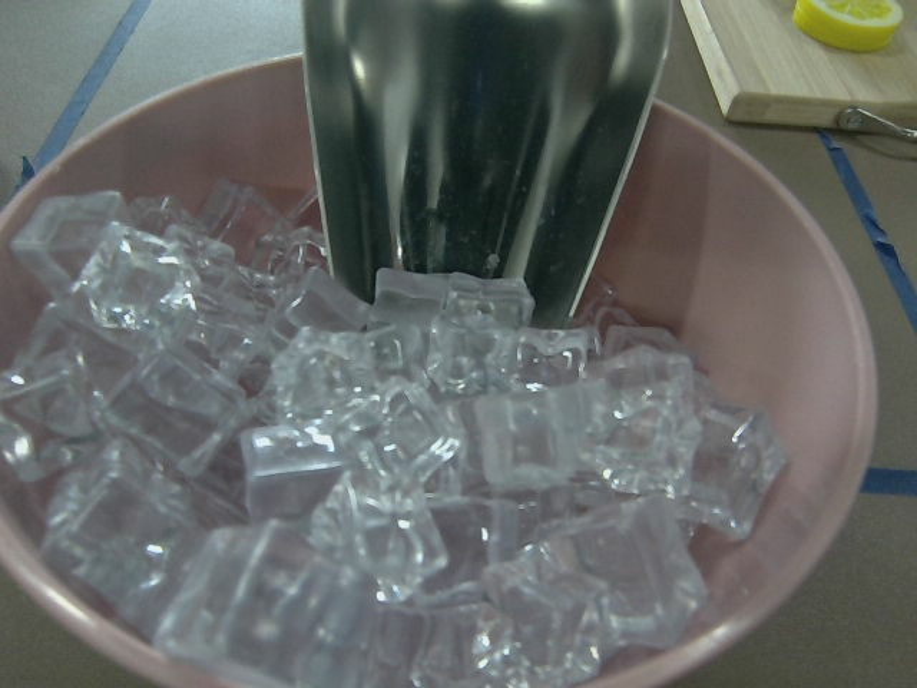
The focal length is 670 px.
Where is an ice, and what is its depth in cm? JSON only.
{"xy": [65, 230], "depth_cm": 16.2}
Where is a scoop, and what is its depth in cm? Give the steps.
Pixel: (520, 172)
Edges: (317, 163), (629, 163)
Apparent size = 629 - 317 = 312 px
Physical size ≈ 8.9 cm
Depth = focal length * physical size / apparent size = 670 * 8.9 / 312 = 19.1 cm
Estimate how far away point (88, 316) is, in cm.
15.8
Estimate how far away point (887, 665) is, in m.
0.20
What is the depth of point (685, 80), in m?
0.39
